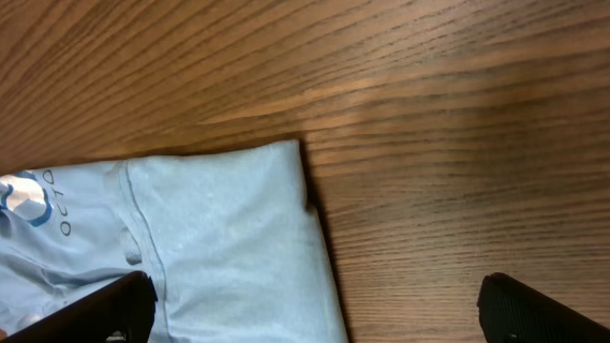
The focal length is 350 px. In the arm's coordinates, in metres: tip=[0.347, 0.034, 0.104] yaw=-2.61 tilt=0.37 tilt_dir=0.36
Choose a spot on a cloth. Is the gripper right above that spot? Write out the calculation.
Cloth: at (202, 220)
Spot straight below the gripper: (390, 158)
Offset right in the picture ≈ -0.125 m
Offset up in the picture ≈ -0.059 m
Picture right, in the arm's axes = (cos(yaw), sin(yaw)) = (cos(-2.61), sin(-2.61)) = (-0.862, -0.507)
Picture up, in the arm's axes = (-sin(yaw), cos(yaw)) = (0.507, -0.862)
Move = offset right × picture right + offset up × picture up = -0.125 × (-0.862, -0.507) + (-0.059) × (0.507, -0.862) = (0.078, 0.114) m
Goal = tip + move = (0.347, 0.034) + (0.078, 0.114) = (0.425, 0.148) m
Distance to move = √(0.078² + 0.114²) = 0.138 m
Lined up (within 0.02 m)? 0.138 ≥ 0.02, so no
